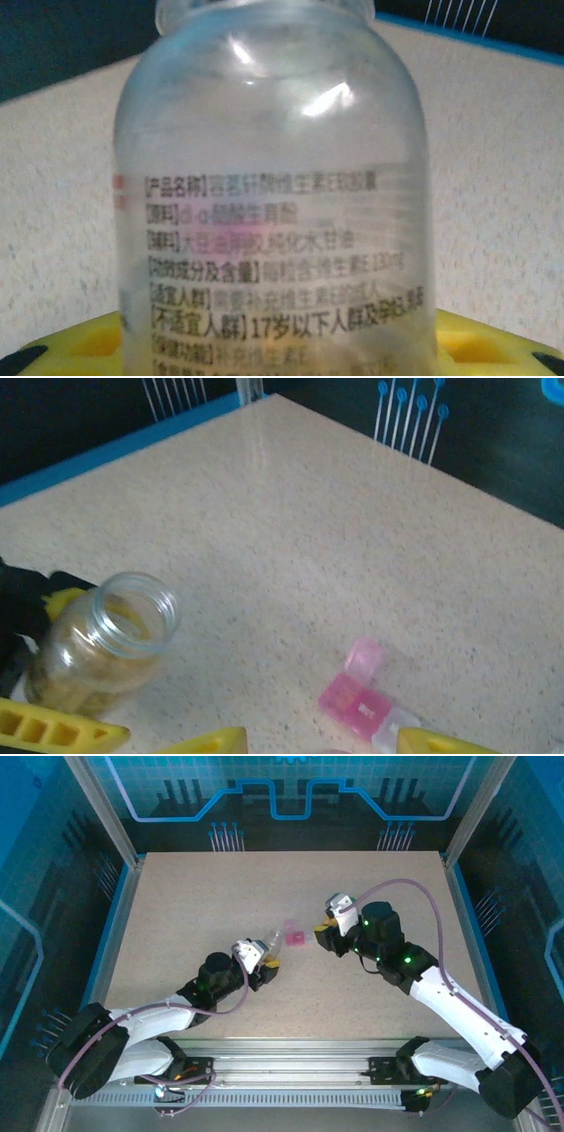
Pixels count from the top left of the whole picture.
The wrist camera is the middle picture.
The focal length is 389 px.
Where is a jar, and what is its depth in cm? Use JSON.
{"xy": [100, 649], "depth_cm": 16.2}
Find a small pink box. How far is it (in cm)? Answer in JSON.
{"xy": [356, 704], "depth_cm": 34.1}
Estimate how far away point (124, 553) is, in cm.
48.9
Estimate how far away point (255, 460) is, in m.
0.62
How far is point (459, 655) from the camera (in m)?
0.40
